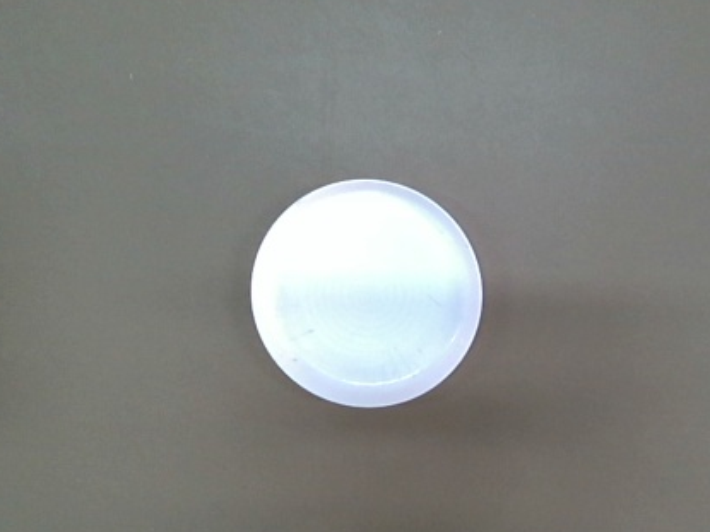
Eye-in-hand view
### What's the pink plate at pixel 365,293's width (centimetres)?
approx. 18.7 cm

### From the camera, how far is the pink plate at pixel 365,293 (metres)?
approx. 0.545 m

